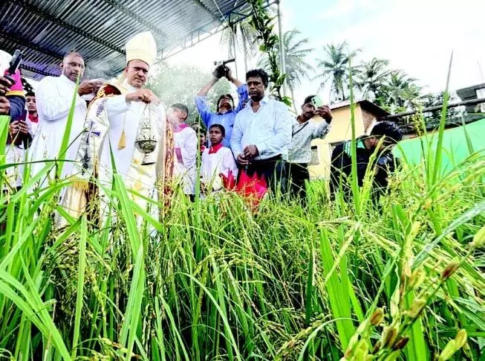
Width-wise, the gold tassel cord near (x=122, y=136) comes in at 0.04 m.
The camera depth at the priest in white robe near (x=125, y=136) is 3.54 m.
Straight-line distance, the white vestment near (x=131, y=129) to the gold tassel cord near (x=122, y=136): 0.10 m.
